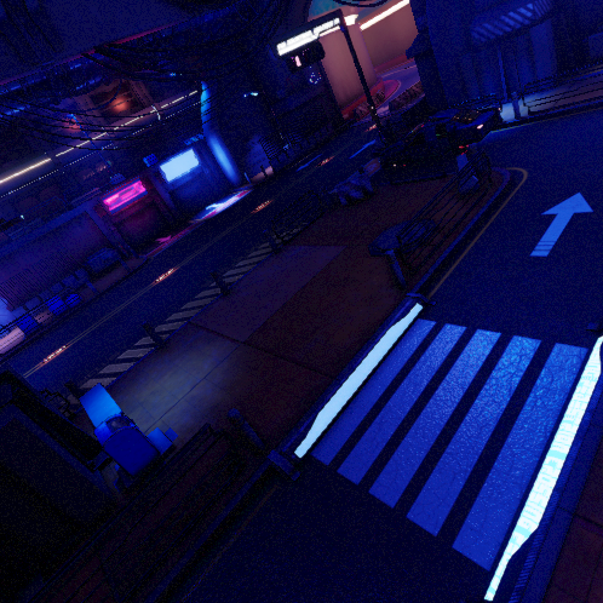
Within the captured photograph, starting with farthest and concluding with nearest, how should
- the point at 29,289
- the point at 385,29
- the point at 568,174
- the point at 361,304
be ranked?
the point at 385,29, the point at 29,289, the point at 568,174, the point at 361,304

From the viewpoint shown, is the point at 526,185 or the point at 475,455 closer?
the point at 475,455

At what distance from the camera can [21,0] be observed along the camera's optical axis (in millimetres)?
9538

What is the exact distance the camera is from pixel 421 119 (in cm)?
2367

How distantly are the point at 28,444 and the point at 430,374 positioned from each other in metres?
7.28

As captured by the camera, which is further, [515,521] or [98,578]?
[98,578]

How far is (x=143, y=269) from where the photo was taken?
2487cm

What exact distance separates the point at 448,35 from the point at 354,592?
22.6 metres

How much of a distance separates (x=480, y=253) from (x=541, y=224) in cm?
166

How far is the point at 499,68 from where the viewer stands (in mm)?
17968

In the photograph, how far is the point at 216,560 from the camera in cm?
633

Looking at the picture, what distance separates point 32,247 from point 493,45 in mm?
30316

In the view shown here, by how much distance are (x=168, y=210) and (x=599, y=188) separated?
29.7m

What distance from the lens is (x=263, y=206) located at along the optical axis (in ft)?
79.9

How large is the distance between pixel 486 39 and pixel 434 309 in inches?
673

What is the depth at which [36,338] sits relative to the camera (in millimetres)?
22335

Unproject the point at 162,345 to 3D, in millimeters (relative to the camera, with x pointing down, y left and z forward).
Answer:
(1444, 4604, 13225)

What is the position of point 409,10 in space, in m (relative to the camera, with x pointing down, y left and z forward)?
(-46.14, -17.24, 58.53)

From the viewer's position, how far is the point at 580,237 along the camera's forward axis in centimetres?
837

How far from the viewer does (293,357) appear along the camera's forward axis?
30.8 feet

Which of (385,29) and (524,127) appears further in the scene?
(385,29)

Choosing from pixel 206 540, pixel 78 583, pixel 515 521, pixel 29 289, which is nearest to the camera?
pixel 515 521

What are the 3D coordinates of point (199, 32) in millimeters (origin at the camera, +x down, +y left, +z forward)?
(-19318, 7269, 27089)
